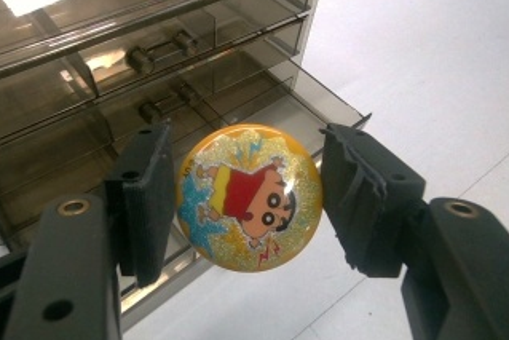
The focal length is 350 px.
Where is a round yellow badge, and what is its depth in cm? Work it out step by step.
Pixel: (249, 181)
Edges: (249, 125), (249, 270)
Apparent span = 270 - 125 = 145 px
Physical span: about 4.4 cm
Distance = focal length * physical span / apparent span = 350 * 4.4 / 145 = 10.6 cm
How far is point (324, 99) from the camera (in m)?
0.25
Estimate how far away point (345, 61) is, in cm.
30.7
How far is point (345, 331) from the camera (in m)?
0.18
